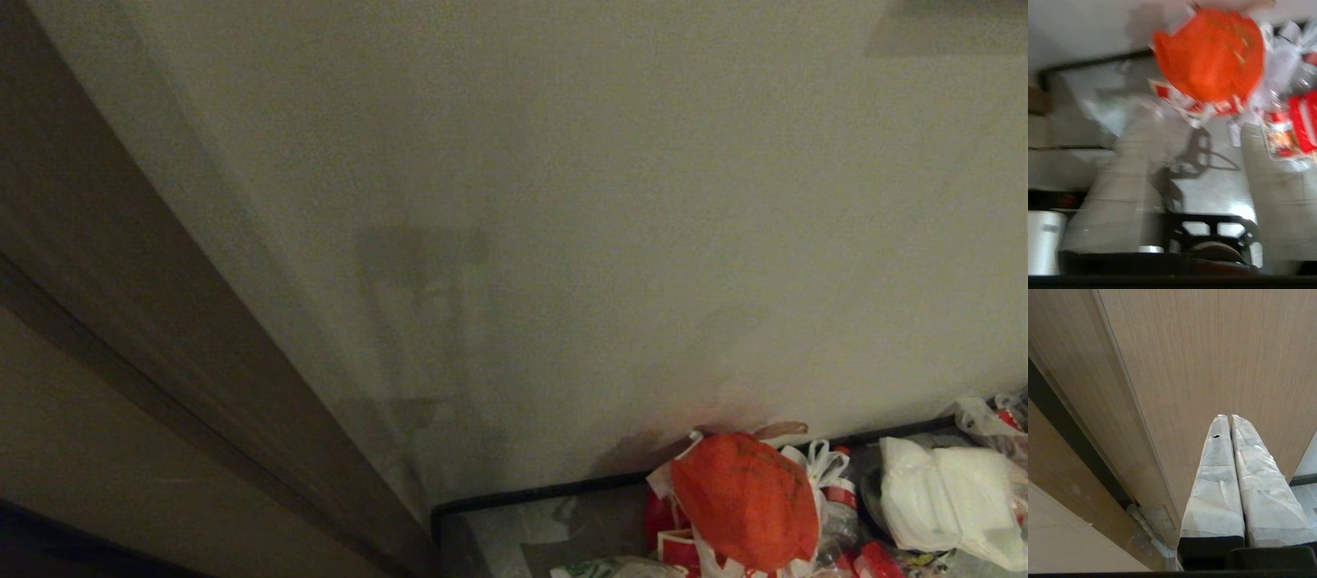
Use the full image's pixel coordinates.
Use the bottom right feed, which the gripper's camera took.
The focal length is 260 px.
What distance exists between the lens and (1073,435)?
314 mm

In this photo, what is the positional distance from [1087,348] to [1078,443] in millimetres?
133

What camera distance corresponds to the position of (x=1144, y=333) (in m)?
0.193

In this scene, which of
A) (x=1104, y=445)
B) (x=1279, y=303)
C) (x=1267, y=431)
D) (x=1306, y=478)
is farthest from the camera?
(x=1306, y=478)

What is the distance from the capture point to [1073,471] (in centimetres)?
31.5

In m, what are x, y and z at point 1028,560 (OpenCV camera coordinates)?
(-0.215, 0.192, 0.424)

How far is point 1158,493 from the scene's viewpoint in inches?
18.59

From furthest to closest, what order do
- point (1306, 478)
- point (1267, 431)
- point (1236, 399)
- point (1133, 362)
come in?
point (1306, 478)
point (1267, 431)
point (1236, 399)
point (1133, 362)

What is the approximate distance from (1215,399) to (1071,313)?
5.29 inches

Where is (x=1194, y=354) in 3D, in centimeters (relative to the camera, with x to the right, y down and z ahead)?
(1.7, -6.1, 20.5)

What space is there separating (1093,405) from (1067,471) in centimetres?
7.9

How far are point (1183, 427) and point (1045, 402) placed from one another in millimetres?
134

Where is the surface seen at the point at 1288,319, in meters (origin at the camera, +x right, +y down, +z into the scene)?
(0.083, -0.081, 0.178)

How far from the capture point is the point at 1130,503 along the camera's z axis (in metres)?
0.488

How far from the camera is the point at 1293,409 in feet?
0.870

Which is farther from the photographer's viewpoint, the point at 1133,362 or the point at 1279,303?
the point at 1133,362

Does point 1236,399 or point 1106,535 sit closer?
point 1236,399

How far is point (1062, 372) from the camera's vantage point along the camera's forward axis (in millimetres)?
250

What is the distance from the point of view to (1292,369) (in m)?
0.216

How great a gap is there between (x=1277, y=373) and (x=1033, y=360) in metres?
0.209

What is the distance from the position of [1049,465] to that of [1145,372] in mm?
134

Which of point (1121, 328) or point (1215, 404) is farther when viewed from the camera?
point (1215, 404)

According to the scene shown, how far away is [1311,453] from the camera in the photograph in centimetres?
64.9
